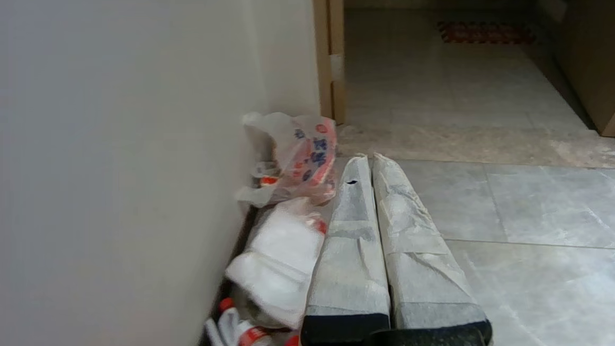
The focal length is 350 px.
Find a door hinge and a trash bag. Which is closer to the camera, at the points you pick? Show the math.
Door hinge: pixel (335, 58), depth: about 125.2 cm
Trash bag: pixel (295, 176), depth: about 102.2 cm
Comparison: 102.2 < 125.2
Closer to the camera: trash bag
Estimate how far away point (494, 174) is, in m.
1.225
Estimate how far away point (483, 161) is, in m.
1.281
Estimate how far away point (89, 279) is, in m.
0.451
